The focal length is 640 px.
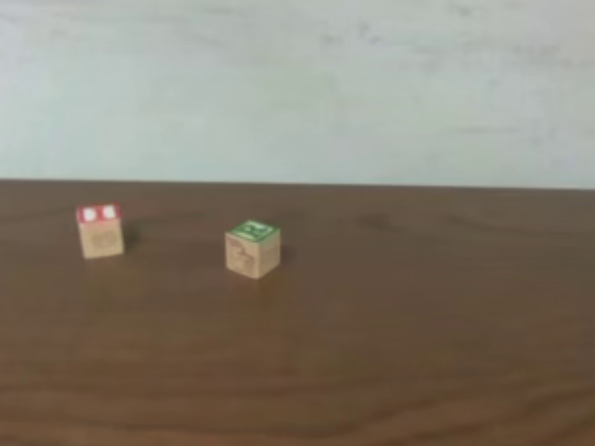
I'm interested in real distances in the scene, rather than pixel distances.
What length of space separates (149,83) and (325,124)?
0.564ft

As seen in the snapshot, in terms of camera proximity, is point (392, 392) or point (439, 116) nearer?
point (392, 392)

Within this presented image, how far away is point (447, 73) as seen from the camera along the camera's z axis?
2.016ft

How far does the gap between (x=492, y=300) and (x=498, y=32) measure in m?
0.282

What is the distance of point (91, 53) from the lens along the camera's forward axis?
60.6 cm

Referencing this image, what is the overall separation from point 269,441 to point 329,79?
387 millimetres

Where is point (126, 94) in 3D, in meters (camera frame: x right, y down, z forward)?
(-0.162, -0.121, 0.622)

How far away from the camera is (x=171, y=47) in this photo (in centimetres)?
60.5

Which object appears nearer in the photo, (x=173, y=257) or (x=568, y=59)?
(x=173, y=257)

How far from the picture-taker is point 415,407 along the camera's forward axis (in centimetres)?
34.8

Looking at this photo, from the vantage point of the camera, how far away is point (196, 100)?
2.047 ft

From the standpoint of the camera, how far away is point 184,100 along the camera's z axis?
0.624 meters

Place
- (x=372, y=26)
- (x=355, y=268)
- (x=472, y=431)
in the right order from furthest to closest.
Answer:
1. (x=372, y=26)
2. (x=355, y=268)
3. (x=472, y=431)

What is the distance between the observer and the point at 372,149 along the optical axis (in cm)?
64.5

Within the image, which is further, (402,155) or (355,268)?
(402,155)

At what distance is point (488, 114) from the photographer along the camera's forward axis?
630 millimetres

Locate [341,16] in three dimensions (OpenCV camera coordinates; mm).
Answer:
(41, -188, 594)

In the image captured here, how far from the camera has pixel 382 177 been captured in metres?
0.657

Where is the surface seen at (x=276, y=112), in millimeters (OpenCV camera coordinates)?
(-19, -107, 630)

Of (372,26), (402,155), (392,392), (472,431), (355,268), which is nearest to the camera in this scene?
(472,431)

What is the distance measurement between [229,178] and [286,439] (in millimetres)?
371

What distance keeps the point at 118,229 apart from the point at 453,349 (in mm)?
262

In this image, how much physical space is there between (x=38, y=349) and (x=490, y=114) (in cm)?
46.3
